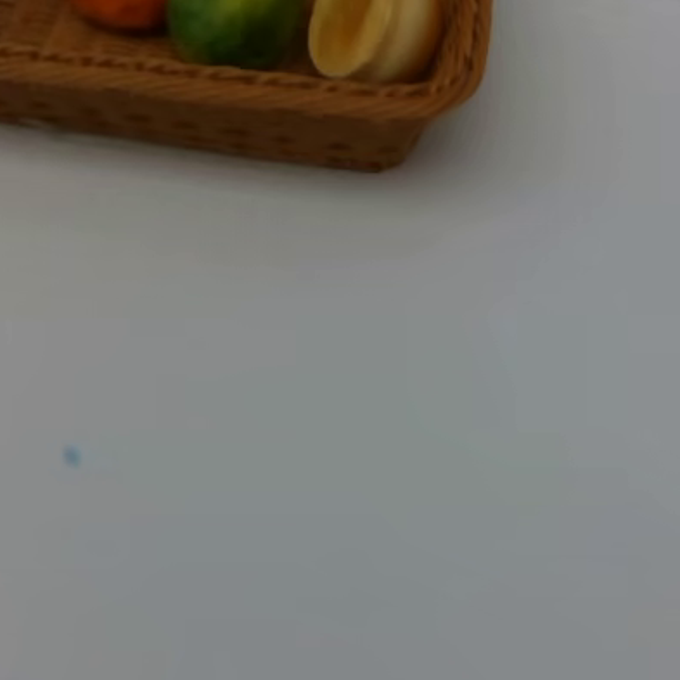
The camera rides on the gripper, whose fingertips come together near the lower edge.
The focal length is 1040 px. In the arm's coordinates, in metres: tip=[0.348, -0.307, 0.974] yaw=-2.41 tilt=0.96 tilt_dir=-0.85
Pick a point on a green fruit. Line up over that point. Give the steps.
Green fruit: pixel (224, 25)
Where the gripper would land: below the picture
Offset right in the picture ≈ -0.033 m
Offset up in the picture ≈ 0.385 m
Picture right, in the arm's axes = (cos(yaw), sin(yaw)) = (cos(-2.41), sin(-2.41)) = (-0.744, -0.668)
Picture up, in the arm's axes = (-sin(yaw), cos(yaw)) = (0.668, -0.744)
Move = offset right * picture right + offset up * picture up = -0.033 * (-0.744, -0.668) + 0.385 * (0.668, -0.744) = (0.282, -0.264) m
Target = tip + move = (0.348, -0.307) + (0.282, -0.264) = (0.630, -0.571) m
Distance to move = sqrt(0.282^2 + (-0.264)^2) = 0.386 m
Lined up before moving (within 0.02 m)? 0.386 >= 0.02, so no
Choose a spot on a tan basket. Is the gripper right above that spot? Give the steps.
Tan basket: pixel (6, 47)
Where the gripper would land: below the picture
Offset right in the picture ≈ -0.128 m
Offset up in the picture ≈ 0.349 m
Picture right, in the arm's axes = (cos(yaw), sin(yaw)) = (cos(-2.41), sin(-2.41)) = (-0.744, -0.668)
Picture up, in the arm's axes = (-sin(yaw), cos(yaw)) = (0.668, -0.744)
Move = offset right * picture right + offset up * picture up = -0.128 * (-0.744, -0.668) + 0.349 * (0.668, -0.744) = (0.328, -0.174) m
Target = tip + move = (0.348, -0.307) + (0.328, -0.174) = (0.676, -0.481) m
Distance to move = sqrt(0.328^2 + (-0.174)^2) = 0.371 m
Lined up (within 0.02 m)? 0.371 >= 0.02, so no
